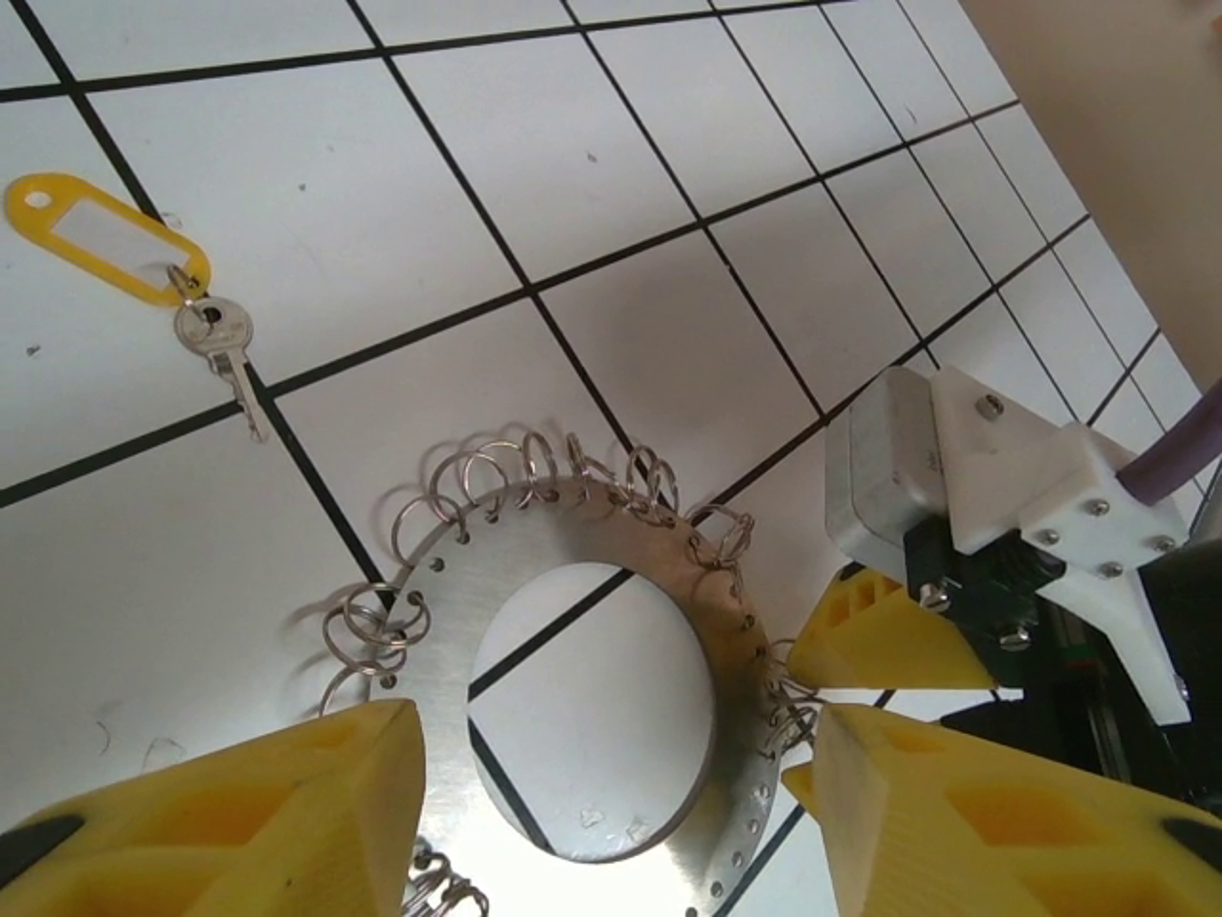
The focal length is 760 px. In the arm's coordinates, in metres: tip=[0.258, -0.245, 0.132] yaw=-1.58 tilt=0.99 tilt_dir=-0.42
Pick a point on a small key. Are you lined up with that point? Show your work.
Small key: pixel (214, 325)
Going straight down, the gripper lands at: (361, 765)
Error right in the picture ≈ -0.055 m
Error up in the picture ≈ 0.110 m
Picture right, in the arm's axes = (cos(yaw), sin(yaw)) = (cos(-1.58), sin(-1.58)) = (-0.009, -1.000)
Picture up, in the arm's axes = (-sin(yaw), cos(yaw)) = (1.000, -0.009)
Move = error right × picture right + error up × picture up = -0.055 × (-0.009, -1.000) + 0.110 × (1.000, -0.009) = (0.110, 0.054) m
New position = tip + move = (0.258, -0.245) + (0.110, 0.054) = (0.368, -0.191) m
Distance to move = √(0.110² + 0.054²) = 0.123 m
Lined up (within 0.02 m)? 0.123 ≥ 0.02, so no
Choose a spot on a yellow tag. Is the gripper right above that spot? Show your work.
Yellow tag: pixel (65, 214)
Going straight down, the gripper lands at: (361, 765)
Error right in the picture ≈ -0.094 m
Error up in the picture ≈ 0.131 m
Picture right, in the arm's axes = (cos(yaw), sin(yaw)) = (cos(-1.58), sin(-1.58)) = (-0.009, -1.000)
Picture up, in the arm's axes = (-sin(yaw), cos(yaw)) = (1.000, -0.009)
Move = error right × picture right + error up × picture up = -0.094 × (-0.009, -1.000) + 0.131 × (1.000, -0.009) = (0.132, 0.093) m
New position = tip + move = (0.258, -0.245) + (0.132, 0.093) = (0.390, -0.152) m
Distance to move = √(0.132² + 0.093²) = 0.161 m
Lined up (within 0.02 m)? 0.161 ≥ 0.02, so no
